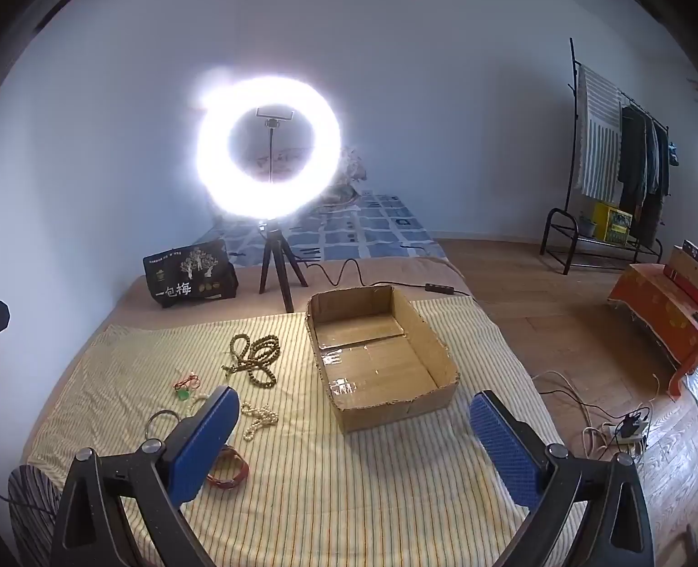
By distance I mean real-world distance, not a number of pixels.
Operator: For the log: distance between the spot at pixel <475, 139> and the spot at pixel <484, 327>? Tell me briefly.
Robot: roughly 1.6 meters
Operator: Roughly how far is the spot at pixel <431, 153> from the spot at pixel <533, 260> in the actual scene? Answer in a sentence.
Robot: It comes to 1.0 meters.
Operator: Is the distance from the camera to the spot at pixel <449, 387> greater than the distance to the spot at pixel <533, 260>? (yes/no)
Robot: no
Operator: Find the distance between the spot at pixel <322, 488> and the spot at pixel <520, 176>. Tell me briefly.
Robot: Just about 2.2 meters.
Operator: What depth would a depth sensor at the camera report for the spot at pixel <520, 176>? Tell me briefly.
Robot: About 1.7 meters from the camera.
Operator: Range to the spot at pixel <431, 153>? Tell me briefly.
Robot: Close to 1.6 meters.
